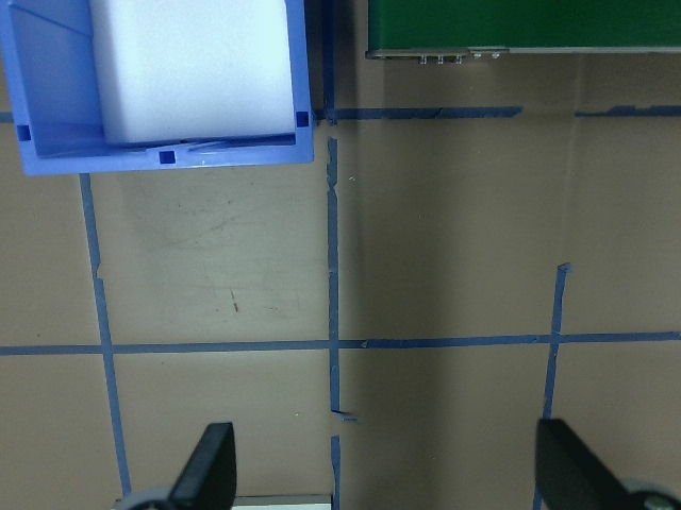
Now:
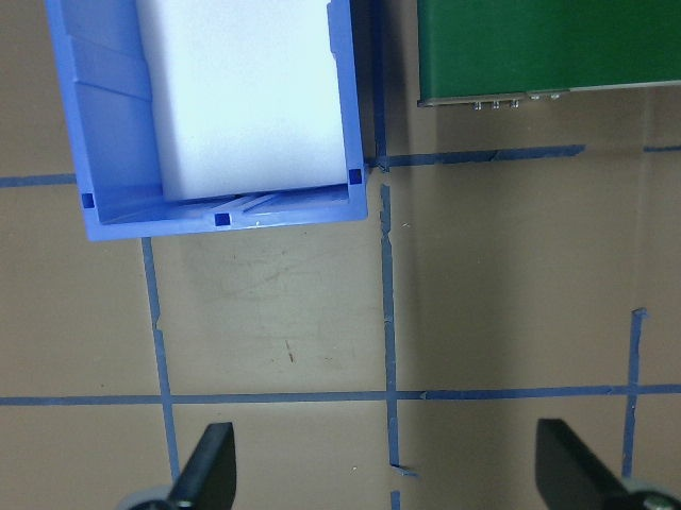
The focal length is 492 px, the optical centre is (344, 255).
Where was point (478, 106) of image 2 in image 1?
[423, 61]
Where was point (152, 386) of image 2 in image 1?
[92, 335]
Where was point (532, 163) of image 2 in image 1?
[473, 122]
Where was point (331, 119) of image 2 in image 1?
[280, 66]
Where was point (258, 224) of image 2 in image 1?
[203, 163]
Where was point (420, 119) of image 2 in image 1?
[368, 72]
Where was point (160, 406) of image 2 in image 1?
[100, 356]
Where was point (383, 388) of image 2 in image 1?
[326, 337]
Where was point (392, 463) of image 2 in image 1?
[332, 409]
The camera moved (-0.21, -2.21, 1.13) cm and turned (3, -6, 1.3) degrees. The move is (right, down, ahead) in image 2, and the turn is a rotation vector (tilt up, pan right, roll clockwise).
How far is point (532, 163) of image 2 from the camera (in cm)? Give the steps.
Match in image 1: (473, 122)
Lens distortion: small
With the camera's turn undone = (473, 122) rotated by (-3, 6, -1.3) degrees = (525, 142)
Disparity in y = 142 - 163 = -21 px
Pixels from centre = 142 - 255 = -113 px
Depth = (focal length × move down - pixels from centre × move ahead) / disparity = (492 × (-2.21) - (-113) × 1.13) / (-21) = (-1087.32 - (-127.69)) / (-21) = -959.63 / (-21) = 45.7 cm
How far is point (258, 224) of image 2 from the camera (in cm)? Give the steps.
Match in image 1: (203, 163)
Lens distortion: small
With the camera's turn undone = (203, 163) rotated by (-3, 6, -1.3) degrees = (257, 194)
Disparity in y = 194 - 224 = -30 px
Pixels from centre = 194 - 255 = -61 px
Depth = (focal length × move down - pixels from centre × move ahead) / disparity = (492 × (-2.21) - (-61) × 1.13) / (-30) = (-1087.32 - (-68.93)) / (-30) = -1018.39 / (-30) = 33.9 cm
